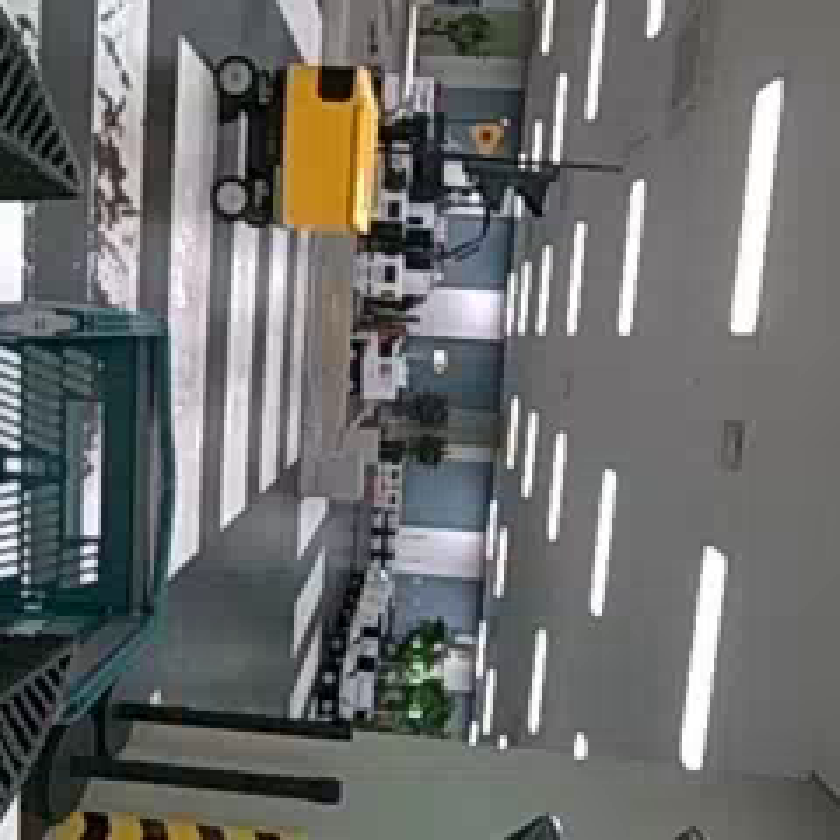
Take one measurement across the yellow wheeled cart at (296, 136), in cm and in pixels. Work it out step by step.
Actual span ≈ 71.2 cm
Opposite edges: (292, 227), (300, 66)
Span in pixels = √((300 − 292)² + (227 − 66)²) = 161 px
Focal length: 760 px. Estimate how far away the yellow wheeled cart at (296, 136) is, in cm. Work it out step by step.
Distance = focal length × actual span / span in pixels = 760 × 71.2 / 161 = 336.1 cm
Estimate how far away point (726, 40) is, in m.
4.537
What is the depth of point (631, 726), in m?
5.251
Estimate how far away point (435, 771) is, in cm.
282.8
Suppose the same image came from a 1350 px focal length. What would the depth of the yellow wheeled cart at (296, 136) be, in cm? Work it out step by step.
Distance = focal length × actual span / span in pixels = 1350 × 71.2 / 161 = 597.0 cm
